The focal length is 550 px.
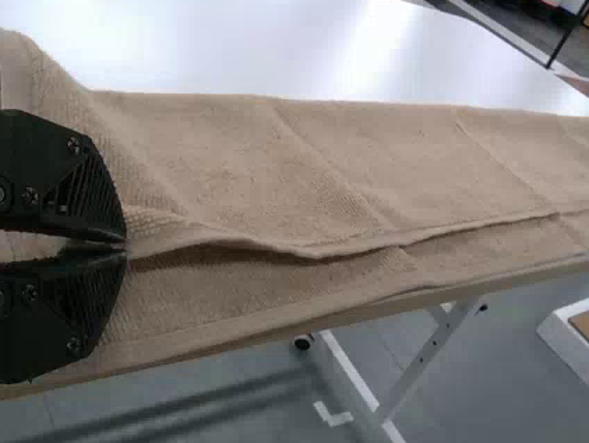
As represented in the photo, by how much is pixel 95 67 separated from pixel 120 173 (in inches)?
5.63

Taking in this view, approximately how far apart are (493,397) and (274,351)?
2.044 feet

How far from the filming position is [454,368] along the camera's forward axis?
1.485m

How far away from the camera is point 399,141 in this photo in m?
0.406

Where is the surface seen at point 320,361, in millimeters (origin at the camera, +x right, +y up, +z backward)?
(63, -339, -1316)

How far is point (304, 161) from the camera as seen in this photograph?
0.326 metres

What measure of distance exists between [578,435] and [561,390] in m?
0.155

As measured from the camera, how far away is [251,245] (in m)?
0.248

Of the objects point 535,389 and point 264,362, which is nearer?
point 264,362

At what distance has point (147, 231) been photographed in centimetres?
22.4

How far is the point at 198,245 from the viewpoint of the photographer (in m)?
0.236

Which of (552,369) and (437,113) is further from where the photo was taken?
(552,369)

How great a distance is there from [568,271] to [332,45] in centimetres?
33.6

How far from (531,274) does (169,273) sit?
0.247m

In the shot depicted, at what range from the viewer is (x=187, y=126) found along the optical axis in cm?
31.7

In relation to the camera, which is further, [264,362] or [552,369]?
[552,369]

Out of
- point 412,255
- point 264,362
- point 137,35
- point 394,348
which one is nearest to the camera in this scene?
point 412,255

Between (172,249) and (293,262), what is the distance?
0.198ft

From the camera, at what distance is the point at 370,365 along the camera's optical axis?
1.389 m

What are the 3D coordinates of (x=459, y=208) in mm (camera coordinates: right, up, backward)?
(111, 8, -364)

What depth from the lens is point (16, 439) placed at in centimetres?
94.8

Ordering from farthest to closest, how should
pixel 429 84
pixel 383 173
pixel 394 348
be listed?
pixel 394 348, pixel 429 84, pixel 383 173

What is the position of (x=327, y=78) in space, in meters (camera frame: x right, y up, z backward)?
(0.030, 0.129, -0.501)
